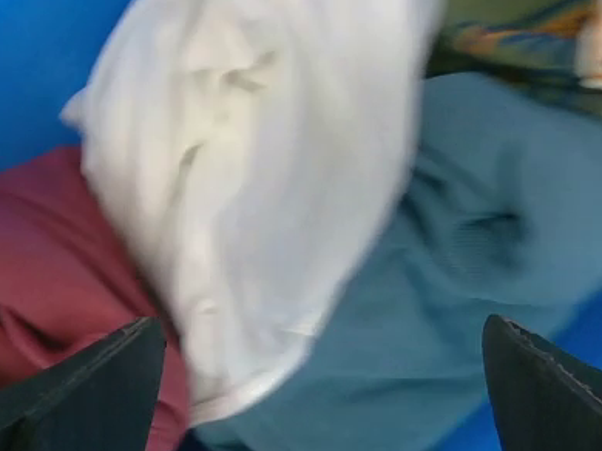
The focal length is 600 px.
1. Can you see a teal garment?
Yep.
